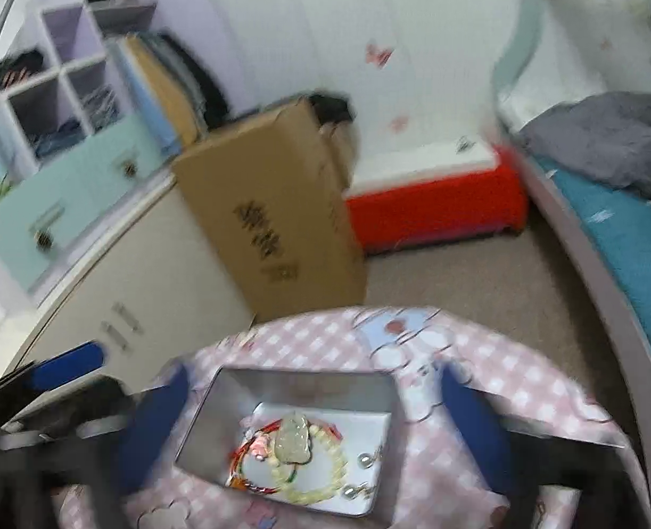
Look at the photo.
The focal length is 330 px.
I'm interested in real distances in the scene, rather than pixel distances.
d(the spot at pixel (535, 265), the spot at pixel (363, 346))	121 centimeters.
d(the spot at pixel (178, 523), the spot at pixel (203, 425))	11 centimeters.
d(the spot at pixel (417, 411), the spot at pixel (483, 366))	6 centimeters.
